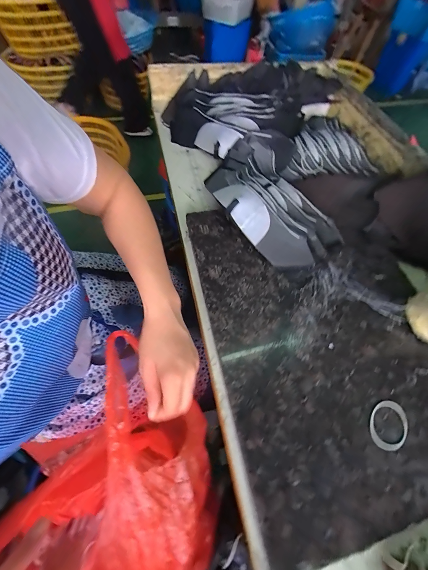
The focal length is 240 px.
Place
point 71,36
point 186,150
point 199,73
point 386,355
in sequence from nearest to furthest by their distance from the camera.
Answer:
point 386,355
point 186,150
point 199,73
point 71,36

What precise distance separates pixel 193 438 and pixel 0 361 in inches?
9.80

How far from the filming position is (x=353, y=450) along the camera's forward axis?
0.29m

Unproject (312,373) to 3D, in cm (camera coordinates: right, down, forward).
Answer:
(13.5, 12.0, 32.8)

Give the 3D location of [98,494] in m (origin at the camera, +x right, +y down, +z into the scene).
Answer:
(-0.169, 0.306, 0.351)

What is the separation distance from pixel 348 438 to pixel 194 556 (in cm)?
33.2

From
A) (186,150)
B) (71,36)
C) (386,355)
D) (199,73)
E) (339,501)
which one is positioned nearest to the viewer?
(339,501)

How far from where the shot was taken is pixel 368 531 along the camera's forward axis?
0.26 meters

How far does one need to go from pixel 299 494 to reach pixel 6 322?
0.34m

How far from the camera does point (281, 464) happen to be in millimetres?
278

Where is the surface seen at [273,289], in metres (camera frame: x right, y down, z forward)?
(0.097, 0.008, 0.393)

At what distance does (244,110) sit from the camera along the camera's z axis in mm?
578

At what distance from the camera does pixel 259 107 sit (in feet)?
1.89

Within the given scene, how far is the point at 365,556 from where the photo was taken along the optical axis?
258 millimetres

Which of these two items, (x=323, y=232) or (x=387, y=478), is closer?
(x=387, y=478)

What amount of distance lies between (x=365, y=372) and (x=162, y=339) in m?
0.28

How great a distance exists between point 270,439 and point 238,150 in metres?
0.54

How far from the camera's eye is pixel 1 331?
0.644ft

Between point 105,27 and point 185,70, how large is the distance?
1077 millimetres

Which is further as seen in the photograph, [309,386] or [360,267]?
[360,267]

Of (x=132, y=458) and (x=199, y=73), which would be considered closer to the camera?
(x=132, y=458)

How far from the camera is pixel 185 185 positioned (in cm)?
53.4

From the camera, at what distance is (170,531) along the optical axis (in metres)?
0.30
